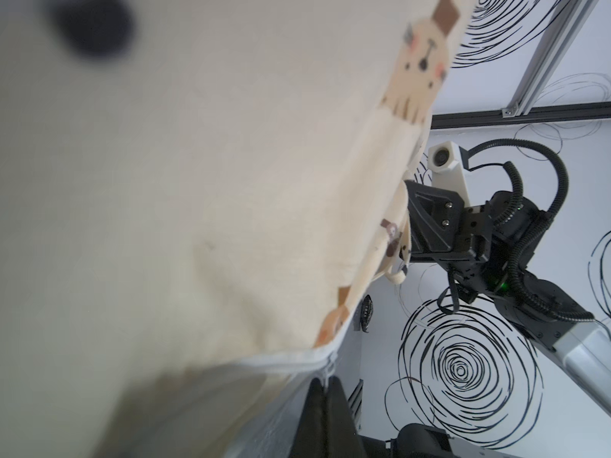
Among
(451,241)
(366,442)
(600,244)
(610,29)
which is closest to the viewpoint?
(451,241)

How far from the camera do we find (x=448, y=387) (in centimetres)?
54.9

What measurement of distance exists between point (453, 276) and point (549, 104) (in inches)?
28.40

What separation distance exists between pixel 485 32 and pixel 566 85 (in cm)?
28.1

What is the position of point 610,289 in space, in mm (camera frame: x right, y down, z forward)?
(687, 128, 522)

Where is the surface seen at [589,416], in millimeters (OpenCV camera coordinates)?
(566, 351, 465)

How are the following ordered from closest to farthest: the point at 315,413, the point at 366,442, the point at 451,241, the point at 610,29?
the point at 315,413 → the point at 451,241 → the point at 366,442 → the point at 610,29

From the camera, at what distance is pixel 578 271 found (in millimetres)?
549

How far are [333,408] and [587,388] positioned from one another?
383 millimetres

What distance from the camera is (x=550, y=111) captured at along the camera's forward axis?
0.642 metres

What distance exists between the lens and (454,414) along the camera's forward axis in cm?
54.0

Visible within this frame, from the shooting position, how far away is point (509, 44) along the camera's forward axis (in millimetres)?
538

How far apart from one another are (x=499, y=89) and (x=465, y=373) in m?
0.675

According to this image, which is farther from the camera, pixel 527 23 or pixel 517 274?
pixel 527 23

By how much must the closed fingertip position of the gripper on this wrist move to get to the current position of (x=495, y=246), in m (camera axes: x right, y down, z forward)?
(0.222, -0.030, 0.196)

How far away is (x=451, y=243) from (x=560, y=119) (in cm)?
71.0

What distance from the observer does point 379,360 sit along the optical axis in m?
0.598

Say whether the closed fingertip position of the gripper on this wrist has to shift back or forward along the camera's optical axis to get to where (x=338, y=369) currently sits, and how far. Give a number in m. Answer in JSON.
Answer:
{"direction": "forward", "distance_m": 0.276}

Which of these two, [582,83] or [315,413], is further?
[582,83]

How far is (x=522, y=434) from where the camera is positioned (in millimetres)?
498

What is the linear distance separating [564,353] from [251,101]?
0.393 meters

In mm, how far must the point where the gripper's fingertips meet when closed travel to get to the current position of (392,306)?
565

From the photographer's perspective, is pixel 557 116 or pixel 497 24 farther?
pixel 557 116

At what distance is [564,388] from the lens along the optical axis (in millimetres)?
484

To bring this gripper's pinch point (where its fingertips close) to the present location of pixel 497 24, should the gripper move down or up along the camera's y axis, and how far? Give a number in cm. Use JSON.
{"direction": "up", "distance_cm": 45.5}

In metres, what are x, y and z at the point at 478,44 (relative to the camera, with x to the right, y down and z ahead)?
(0.394, -0.393, 0.552)

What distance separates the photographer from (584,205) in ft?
1.876
